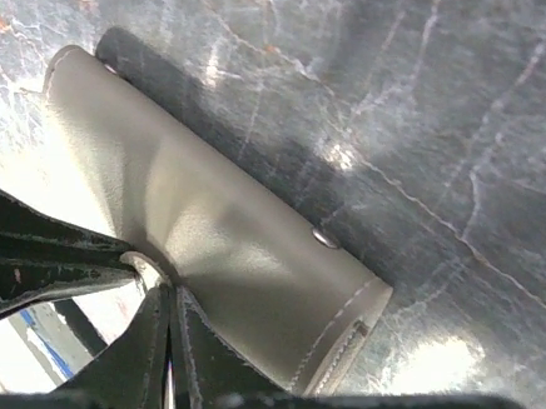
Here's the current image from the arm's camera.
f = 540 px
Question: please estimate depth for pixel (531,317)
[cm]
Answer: Pixel (531,317) sits about 9.7 cm away.

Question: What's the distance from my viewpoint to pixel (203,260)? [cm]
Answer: Its depth is about 13.4 cm.

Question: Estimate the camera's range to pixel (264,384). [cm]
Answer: Roughly 8.0 cm.

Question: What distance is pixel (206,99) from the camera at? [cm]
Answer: It's roughly 12.7 cm from the lens.

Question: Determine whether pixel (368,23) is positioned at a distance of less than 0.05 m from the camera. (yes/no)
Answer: No

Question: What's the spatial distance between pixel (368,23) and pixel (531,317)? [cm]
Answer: Approximately 5.5 cm.

